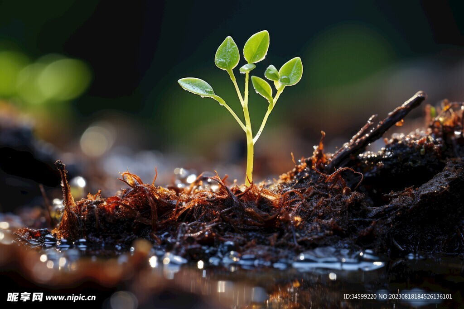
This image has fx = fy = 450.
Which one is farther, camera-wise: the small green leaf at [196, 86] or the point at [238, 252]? small green leaf at [196, 86]
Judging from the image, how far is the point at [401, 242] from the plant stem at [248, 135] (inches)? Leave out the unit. 2.7
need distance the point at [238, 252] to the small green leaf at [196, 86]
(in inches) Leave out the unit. 2.7
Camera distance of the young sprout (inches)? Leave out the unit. 6.8
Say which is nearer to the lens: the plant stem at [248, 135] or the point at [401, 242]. point at [401, 242]
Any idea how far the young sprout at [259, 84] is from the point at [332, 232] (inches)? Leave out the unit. 2.5
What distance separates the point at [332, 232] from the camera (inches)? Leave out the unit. 5.7
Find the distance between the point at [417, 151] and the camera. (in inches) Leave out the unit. 7.7
